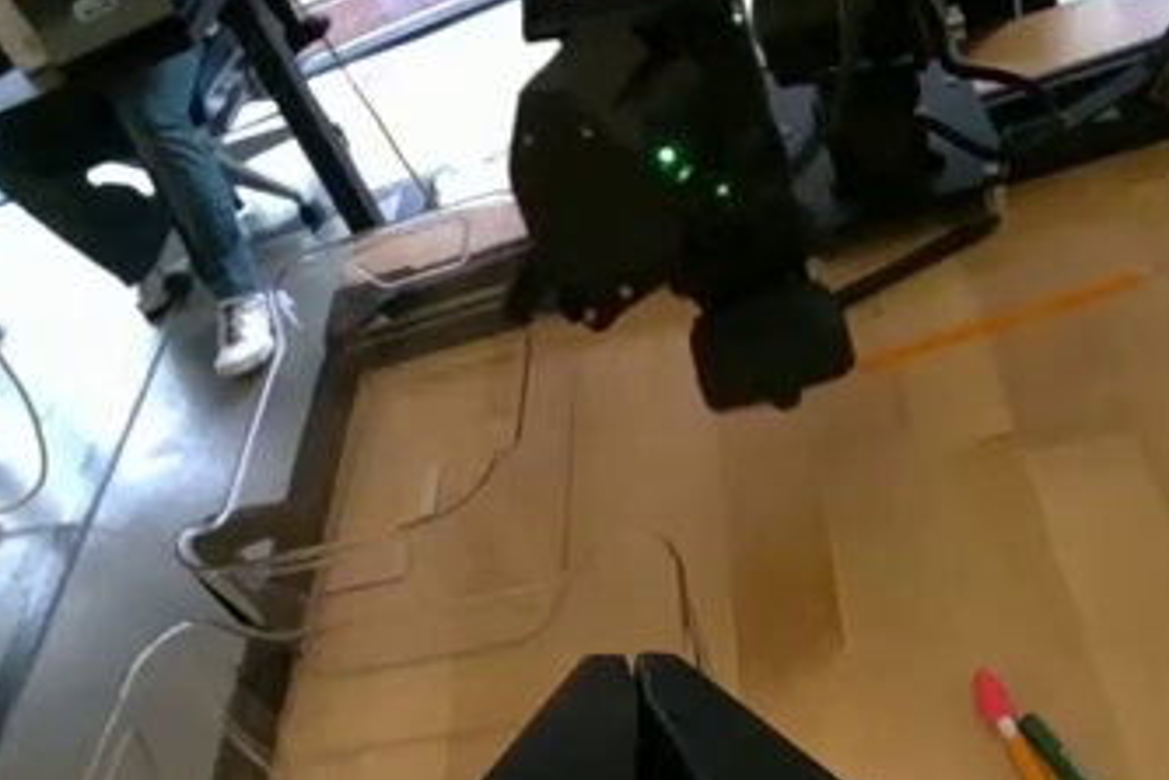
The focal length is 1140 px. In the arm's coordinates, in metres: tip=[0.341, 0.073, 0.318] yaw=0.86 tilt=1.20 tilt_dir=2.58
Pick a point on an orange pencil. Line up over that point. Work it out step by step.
Orange pencil: at (992, 697)
Spot straight below the gripper: below the image
Error right in the image: about 0.060 m
Error up in the image: about 0.209 m
Image right, in the arm's axes = (cos(yaw), sin(yaw)) = (cos(0.86), sin(0.86)) = (0.652, 0.758)
Image up, in the arm's axes = (-sin(yaw), cos(yaw)) = (-0.758, 0.652)
Move = error right * image right + error up * image up = 0.060 * (0.652, 0.758) + 0.209 * (-0.758, 0.652) = (-0.119, 0.182) m
Goal = tip + move = (0.341, 0.073) + (-0.119, 0.182) = (0.222, 0.255) m
Length of the move = sqrt((-0.119)^2 + 0.182^2) = 0.217 m
Lined up before the move (within 0.02 m)? 0.217 >= 0.02, so no
